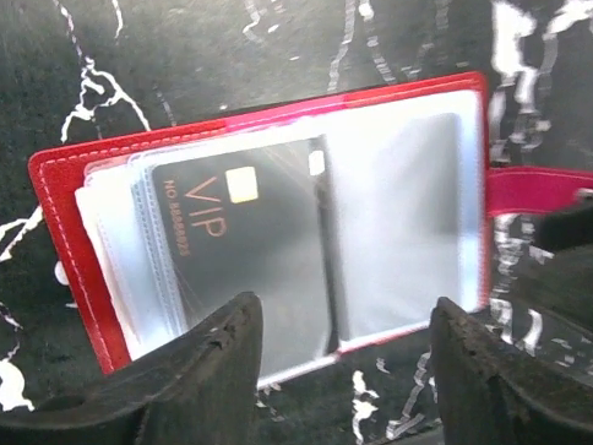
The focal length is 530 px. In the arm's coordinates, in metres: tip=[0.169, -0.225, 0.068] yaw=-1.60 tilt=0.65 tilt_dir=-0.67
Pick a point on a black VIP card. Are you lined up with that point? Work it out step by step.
Black VIP card: at (237, 199)
Spot straight below the gripper: (289, 247)
Gap right in the picture ≈ -0.018 m
Gap up in the picture ≈ 0.020 m
Picture right, in the arm's axes = (cos(yaw), sin(yaw)) = (cos(-1.60), sin(-1.60)) = (-0.029, -1.000)
Picture up, in the arm's axes = (-sin(yaw), cos(yaw)) = (1.000, -0.029)
Move = gap right × picture right + gap up × picture up = -0.018 × (-0.029, -1.000) + 0.020 × (1.000, -0.029) = (0.021, 0.017) m
Goal = tip + move = (0.169, -0.225) + (0.021, 0.017) = (0.190, -0.208) m
Distance to move = √(0.021² + 0.017²) = 0.027 m
Lined up (within 0.02 m)? 0.027 ≥ 0.02, so no
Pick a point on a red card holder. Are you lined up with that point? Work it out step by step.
Red card holder: at (532, 190)
Spot straight below the gripper: (289, 247)
Gap right in the picture ≈ 0.112 m
Gap up in the picture ≈ 0.008 m
Picture right, in the arm's axes = (cos(yaw), sin(yaw)) = (cos(-1.60), sin(-1.60)) = (-0.029, -1.000)
Picture up, in the arm's axes = (-sin(yaw), cos(yaw)) = (1.000, -0.029)
Move = gap right × picture right + gap up × picture up = 0.112 × (-0.029, -1.000) + 0.008 × (1.000, -0.029) = (0.005, -0.112) m
Goal = tip + move = (0.169, -0.225) + (0.005, -0.112) = (0.174, -0.337) m
Distance to move = √(0.005² + (-0.112)²) = 0.112 m
Lined up (within 0.02 m)? 0.112 ≥ 0.02, so no
